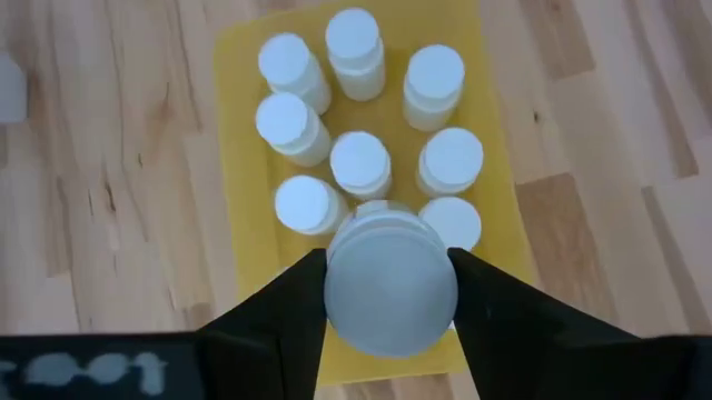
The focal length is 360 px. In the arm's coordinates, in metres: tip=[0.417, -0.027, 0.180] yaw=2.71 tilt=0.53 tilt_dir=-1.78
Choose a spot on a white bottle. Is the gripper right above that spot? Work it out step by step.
White bottle: pixel (389, 291)
Going straight down, the gripper lands at: (392, 266)
Offset right in the image ≈ 0.000 m
Offset up in the image ≈ -0.005 m
Image right, in the arm's axes = (cos(yaw), sin(yaw)) = (cos(2.71), sin(2.71)) = (-0.908, 0.418)
Image up, in the arm's axes = (-sin(yaw), cos(yaw)) = (-0.418, -0.908)
Move = offset right * image right + offset up * image up = 0.000 * (-0.908, 0.418) + (-0.005) * (-0.418, -0.908) = (0.002, 0.005) m
Target = tip + move = (0.417, -0.027) + (0.002, 0.005) = (0.419, -0.022) m
Length of the move = sqrt(0.002^2 + 0.005^2) = 0.005 m
Lined up (within 0.02 m)? 0.005 < 0.02, so yes
